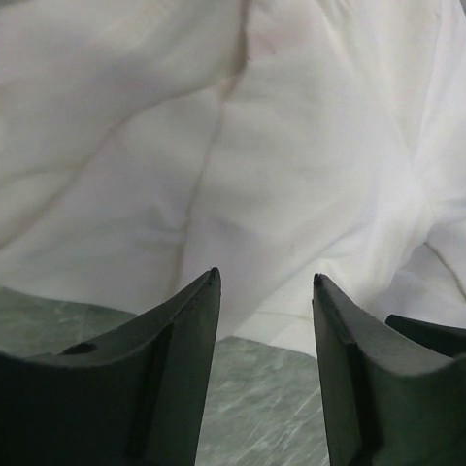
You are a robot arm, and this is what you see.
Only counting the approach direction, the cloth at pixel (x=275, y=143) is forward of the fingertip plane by 0.091 m.
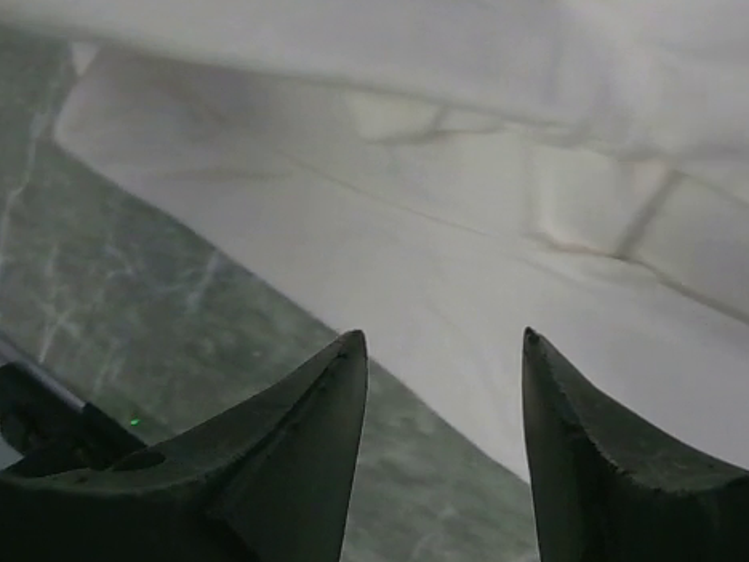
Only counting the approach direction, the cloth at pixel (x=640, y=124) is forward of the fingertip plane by 0.075 m.
